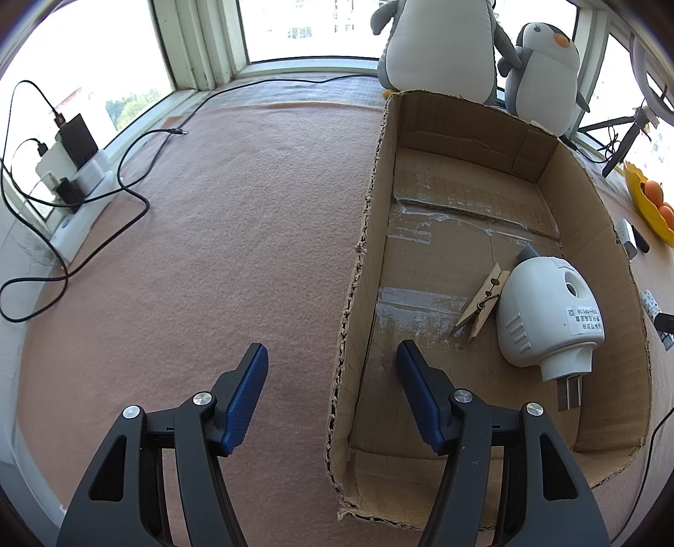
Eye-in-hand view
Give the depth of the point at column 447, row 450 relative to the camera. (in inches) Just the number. 2.4
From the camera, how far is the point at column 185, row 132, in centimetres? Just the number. 27.1
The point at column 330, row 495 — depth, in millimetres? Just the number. 93
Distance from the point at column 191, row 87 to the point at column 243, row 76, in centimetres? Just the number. 10.9
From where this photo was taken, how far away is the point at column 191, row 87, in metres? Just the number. 0.349
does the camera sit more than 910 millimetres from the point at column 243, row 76 Nope.
